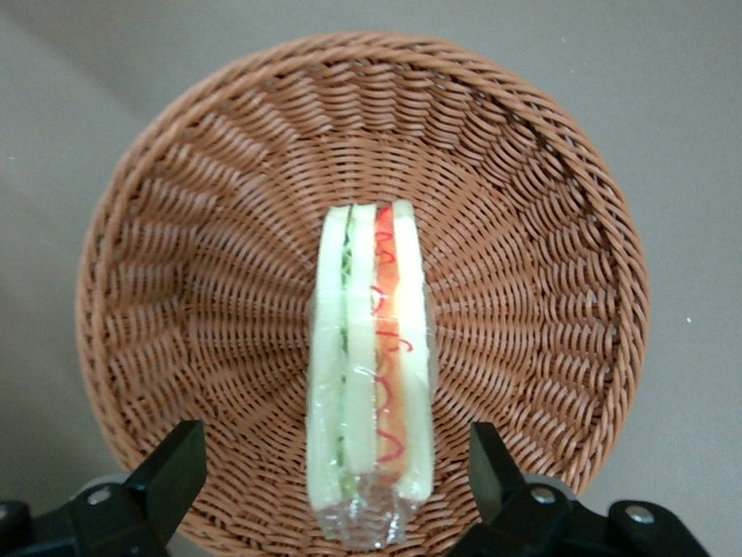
Determine if the wrapped sandwich is positioned left of the end effector.
Answer: no
Along the line the hand is pointing, how far ahead of the fingertips does the wrapped sandwich lie? In millimeters, please.
Answer: roughly 23 mm
